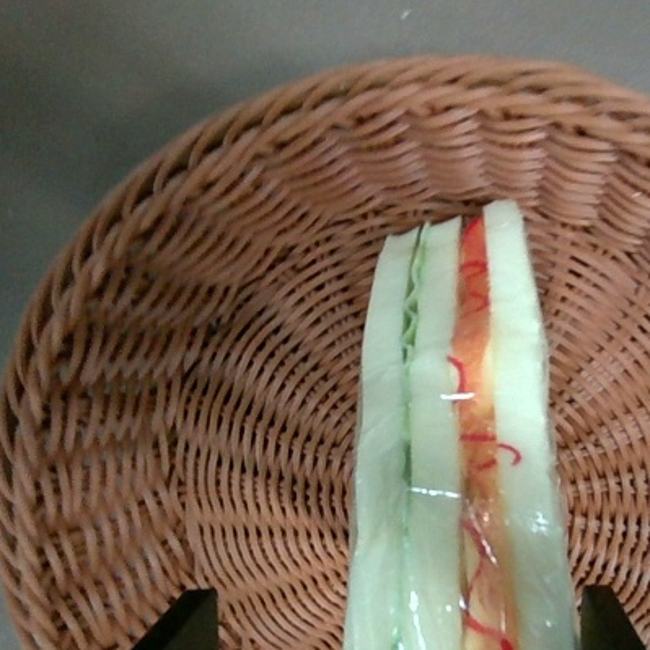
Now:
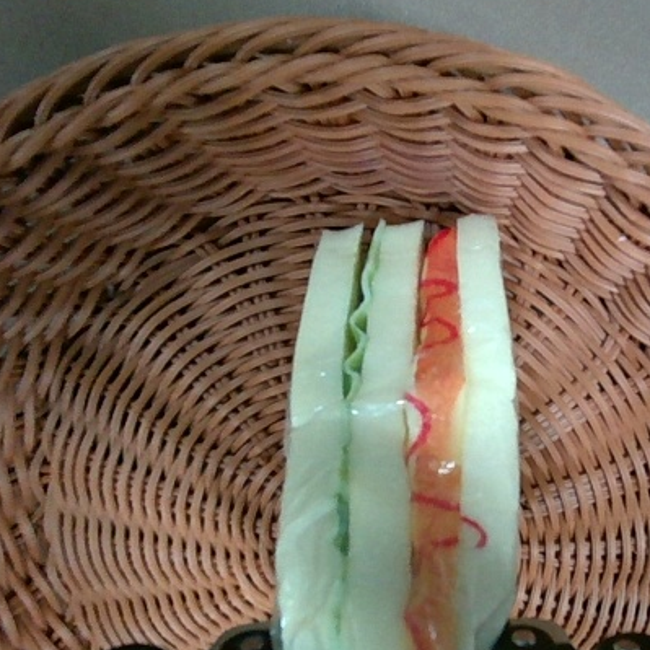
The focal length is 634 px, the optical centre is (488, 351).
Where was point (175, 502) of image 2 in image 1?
[295, 497]
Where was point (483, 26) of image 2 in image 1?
[484, 45]
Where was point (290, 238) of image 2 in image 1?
[356, 252]
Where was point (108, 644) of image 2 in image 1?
[258, 635]
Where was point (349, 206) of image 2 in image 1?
[400, 215]
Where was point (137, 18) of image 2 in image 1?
[199, 97]
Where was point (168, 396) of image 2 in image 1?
[275, 406]
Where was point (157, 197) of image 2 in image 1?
[245, 237]
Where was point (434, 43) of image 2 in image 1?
[457, 64]
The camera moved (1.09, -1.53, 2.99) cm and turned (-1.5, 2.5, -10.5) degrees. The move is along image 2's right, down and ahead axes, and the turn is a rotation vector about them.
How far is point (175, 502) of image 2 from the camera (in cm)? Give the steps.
In image 1: (295, 497)
Lens distortion: small
With the camera's turn undone = (295, 497) rotated by (1.5, -2.5, 10.5) degrees = (243, 441)
Disparity in x = 243 − 175 = 68 px
Pixels from centre = 243 − 488 = -245 px
Depth = (focal length × move right − pixels from centre × move ahead) / disparity = (634 × 1.09 − (-245) × 2.99) / 68 = (691.06 − (-732.55)) / 68 = 1423.61 / 68 = 20.9 cm
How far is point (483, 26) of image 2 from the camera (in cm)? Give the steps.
In image 1: (484, 45)
Lens distortion: small
With the camera's turn undone = (484, 45) rotated by (1.5, -2.5, 10.5) degrees = (514, 27)
Disparity in x = 514 − 483 = 31 px
Pixels from centre = 514 − 488 = 26 px
Depth = (focal length × move right − pixels from centre × move ahead) / disparity = (634 × 1.09 − 26 × 2.99) / 31 = (691.06 − 77.74) / 31 = 613.32 / 31 = 19.8 cm
